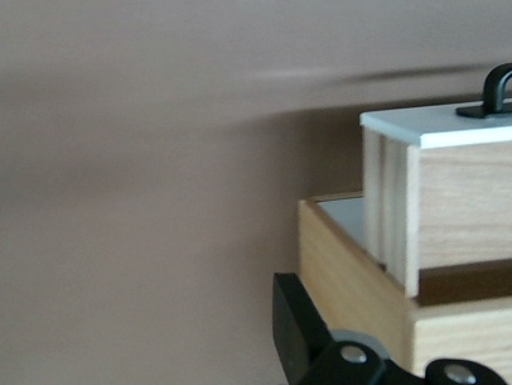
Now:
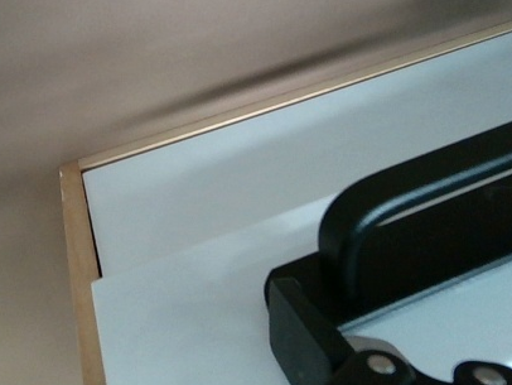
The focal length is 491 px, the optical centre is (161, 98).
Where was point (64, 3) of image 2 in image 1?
[332, 102]
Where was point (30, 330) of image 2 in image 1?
[253, 296]
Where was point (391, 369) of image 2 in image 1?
on the gripper
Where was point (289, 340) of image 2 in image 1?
on the gripper
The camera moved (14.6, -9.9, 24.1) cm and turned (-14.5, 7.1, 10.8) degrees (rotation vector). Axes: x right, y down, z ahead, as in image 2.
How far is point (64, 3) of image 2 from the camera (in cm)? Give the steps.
Match in image 1: (332, 102)
Lens distortion: small
Without the rotation = (332, 102) rotated by (14.5, -7.1, -10.8) degrees = (257, -49)
Parallax in x = 257 - 64 = 193 px
Pixels from centre = 257 - 161 = 96 px
Depth = (focal length · move right - pixels from centre · move ahead) / parallax = (491 · 14.6 - 96 · 24.1) / 193 = (7168.6 - 2313.6) / 193 = 4855 / 193 = 25.2 cm
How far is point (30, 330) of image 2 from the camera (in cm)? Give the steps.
Match in image 1: (253, 296)
Lens distortion: small
Without the rotation = (253, 296) rotated by (14.5, -7.1, -10.8) degrees = (209, 147)
Parallax in y = 147 - 330 = -183 px
Pixels from centre = 147 - 98 = 49 px
Depth = (focal length · move down - pixels from centre · move ahead) / parallax = (491 · (-9.9) - 49 · 24.1) / (-183) = (-4860.9 - 1180.9) / (-183) = -6041.8 / (-183) = 33.0 cm
